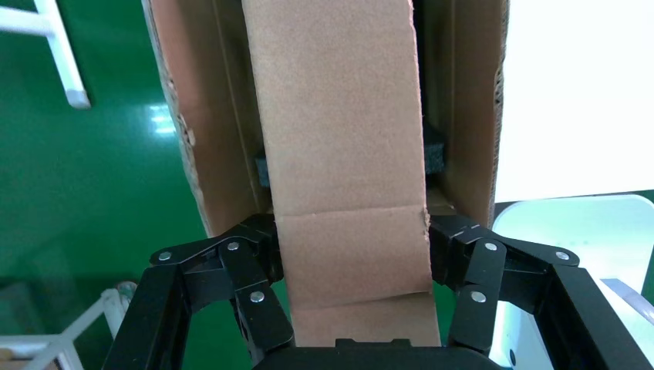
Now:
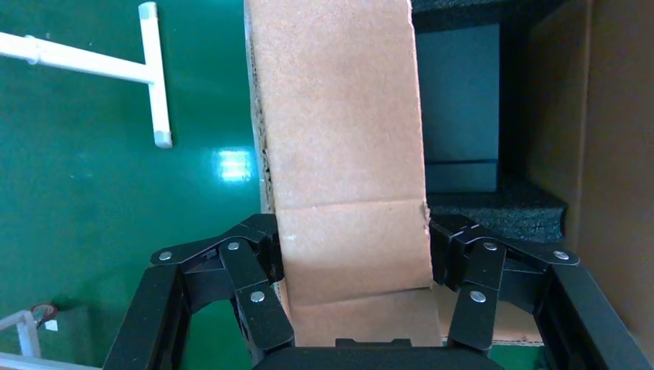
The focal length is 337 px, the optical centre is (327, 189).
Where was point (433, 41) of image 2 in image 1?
out of view
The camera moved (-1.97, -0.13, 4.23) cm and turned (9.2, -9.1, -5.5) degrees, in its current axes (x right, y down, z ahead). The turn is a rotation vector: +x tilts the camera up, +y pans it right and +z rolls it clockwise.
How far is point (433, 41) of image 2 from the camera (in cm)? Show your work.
Match in image 1: out of view, so can't triangulate
Depth ≈ 41.2 cm
